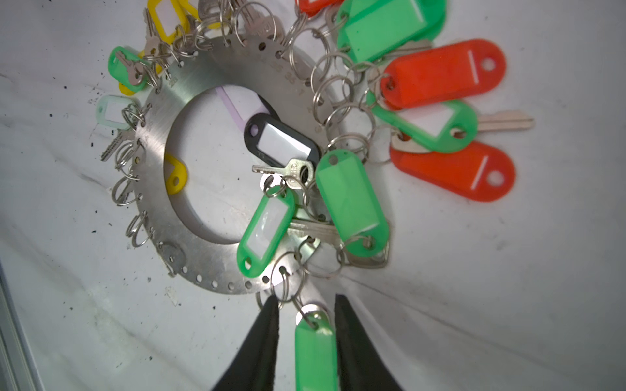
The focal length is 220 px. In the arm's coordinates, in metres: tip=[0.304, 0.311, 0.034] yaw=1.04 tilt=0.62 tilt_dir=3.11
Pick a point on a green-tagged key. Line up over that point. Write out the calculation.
Green-tagged key: at (442, 125)
Going straight down, the gripper lands at: (316, 290)
Error right in the picture ≈ 0.059 m
Error up in the picture ≈ 0.073 m
Picture right, in the arm's axes = (cos(yaw), sin(yaw)) = (cos(1.04), sin(1.04)) = (0.506, 0.862)
Picture up, in the arm's axes = (-sin(yaw), cos(yaw)) = (-0.862, 0.506)
Move = error right × picture right + error up × picture up = 0.059 × (0.506, 0.862) + 0.073 × (-0.862, 0.506) = (-0.033, 0.088) m
Goal = tip + move = (0.304, 0.311) + (-0.033, 0.088) = (0.271, 0.399) m
Length of the move = √((-0.033)² + 0.088²) = 0.094 m
Already lined up (within 0.02 m)? 0.094 ≥ 0.02, so no
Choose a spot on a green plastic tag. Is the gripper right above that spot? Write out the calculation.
Green plastic tag: at (383, 23)
Going straight down, the gripper lands at: (316, 290)
Error right in the picture ≈ 0.036 m
Error up in the picture ≈ 0.120 m
Picture right, in the arm's axes = (cos(yaw), sin(yaw)) = (cos(1.04), sin(1.04)) = (0.506, 0.862)
Picture up, in the arm's axes = (-sin(yaw), cos(yaw)) = (-0.862, 0.506)
Move = error right × picture right + error up × picture up = 0.036 × (0.506, 0.862) + 0.120 × (-0.862, 0.506) = (-0.085, 0.092) m
Goal = tip + move = (0.304, 0.311) + (-0.085, 0.092) = (0.219, 0.403) m
Length of the move = √((-0.085)² + 0.092²) = 0.125 m
Lined up (within 0.02 m)? 0.125 ≥ 0.02, so no
